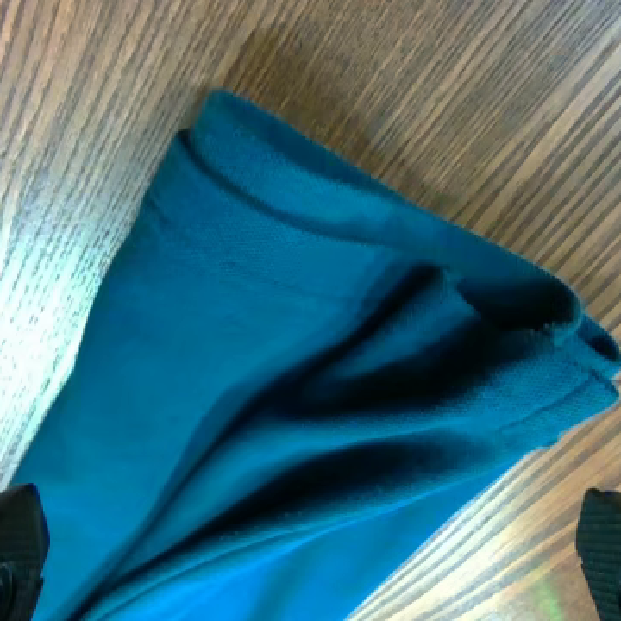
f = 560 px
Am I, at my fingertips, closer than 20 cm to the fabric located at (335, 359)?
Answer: Yes.
